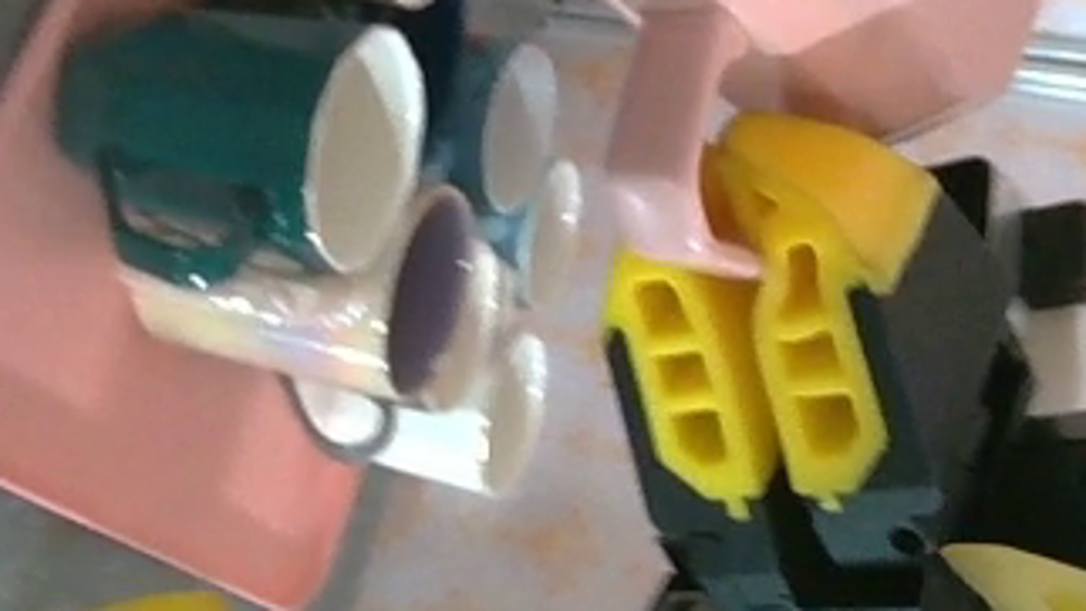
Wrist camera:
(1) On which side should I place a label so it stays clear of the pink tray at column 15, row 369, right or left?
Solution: Right.
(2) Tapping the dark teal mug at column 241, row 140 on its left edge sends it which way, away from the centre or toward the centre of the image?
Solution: Toward the centre.
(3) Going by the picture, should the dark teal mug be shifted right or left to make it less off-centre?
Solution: Right.
